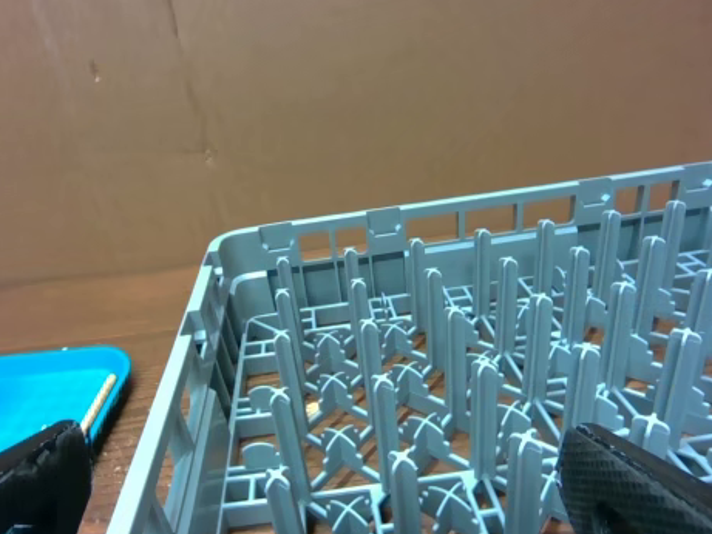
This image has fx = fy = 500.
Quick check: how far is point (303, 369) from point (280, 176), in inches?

11in

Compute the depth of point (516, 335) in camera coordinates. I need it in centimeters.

41cm

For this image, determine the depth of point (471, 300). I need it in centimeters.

46cm

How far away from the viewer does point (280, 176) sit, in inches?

23in

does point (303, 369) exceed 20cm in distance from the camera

yes

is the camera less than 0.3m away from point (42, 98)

no

